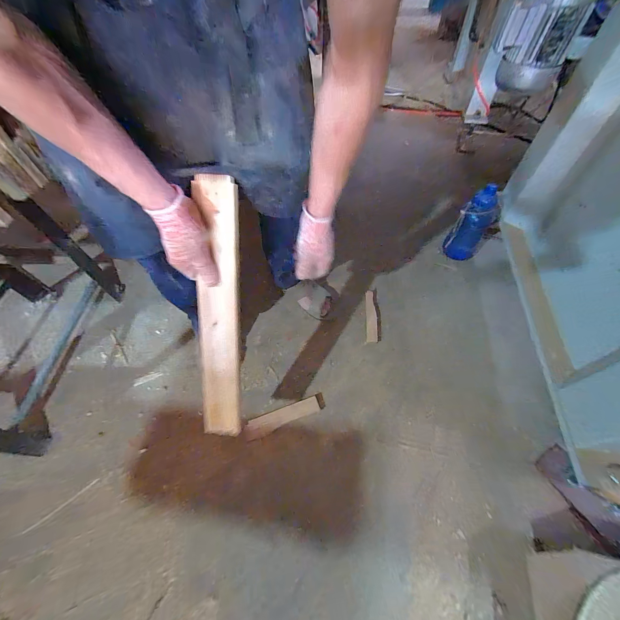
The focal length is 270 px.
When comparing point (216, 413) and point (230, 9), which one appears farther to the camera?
point (216, 413)

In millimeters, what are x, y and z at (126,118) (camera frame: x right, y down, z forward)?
(-252, -262, 377)

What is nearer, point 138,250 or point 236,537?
point 138,250

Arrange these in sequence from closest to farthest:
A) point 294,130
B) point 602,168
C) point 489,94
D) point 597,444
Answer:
point 294,130 < point 597,444 < point 602,168 < point 489,94

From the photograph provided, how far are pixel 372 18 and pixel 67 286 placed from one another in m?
1.108

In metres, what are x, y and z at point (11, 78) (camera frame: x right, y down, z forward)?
(-0.285, -0.221, 0.263)

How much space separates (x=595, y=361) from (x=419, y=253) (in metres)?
0.595

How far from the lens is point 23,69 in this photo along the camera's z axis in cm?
26.4

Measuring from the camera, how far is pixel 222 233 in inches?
17.50

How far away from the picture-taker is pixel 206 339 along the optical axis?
50.5 centimetres

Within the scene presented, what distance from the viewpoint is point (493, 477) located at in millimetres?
634

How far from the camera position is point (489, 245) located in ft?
3.055

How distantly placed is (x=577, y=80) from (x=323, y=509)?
3.910ft

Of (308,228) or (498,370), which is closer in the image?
(308,228)

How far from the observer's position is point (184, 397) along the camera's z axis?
73.1 cm

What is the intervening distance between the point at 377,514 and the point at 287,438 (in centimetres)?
25.4

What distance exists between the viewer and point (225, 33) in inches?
14.37

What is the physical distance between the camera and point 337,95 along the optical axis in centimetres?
34.2

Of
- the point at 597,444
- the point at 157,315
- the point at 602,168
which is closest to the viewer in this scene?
the point at 597,444

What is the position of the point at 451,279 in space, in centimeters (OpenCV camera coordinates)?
(49.8, -10.9, 96.6)

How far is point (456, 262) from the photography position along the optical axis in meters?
0.984

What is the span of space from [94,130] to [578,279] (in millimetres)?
958

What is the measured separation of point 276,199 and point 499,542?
2.667 ft
